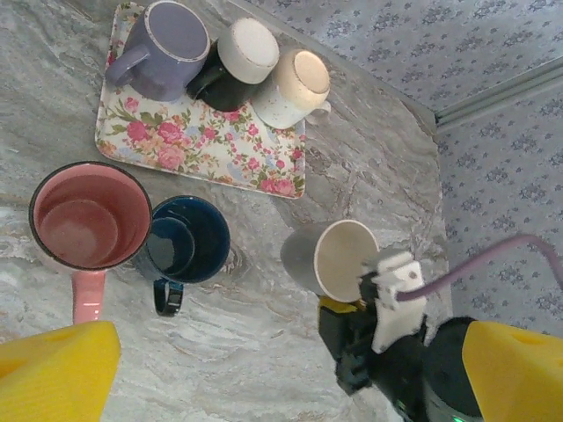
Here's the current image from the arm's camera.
distance camera the floral tray at x=201, y=144
In centimetres, please. Format: JSON
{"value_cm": 46.5}
Does point x=399, y=111 lie farther from the camera than point x=116, y=403? Format: JSON
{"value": true}
How far apart are point x=399, y=111 and the floral tray at x=201, y=144 in real space, point to point? In centimetres, please. Format: JSON
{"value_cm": 50.7}
So how far is point x=116, y=403 from point x=350, y=38? In centimetres, please. Format: JSON
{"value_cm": 69.3}
How far is point x=282, y=299 away from point x=462, y=233? In centimetres, please. Format: JSON
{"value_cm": 56.3}
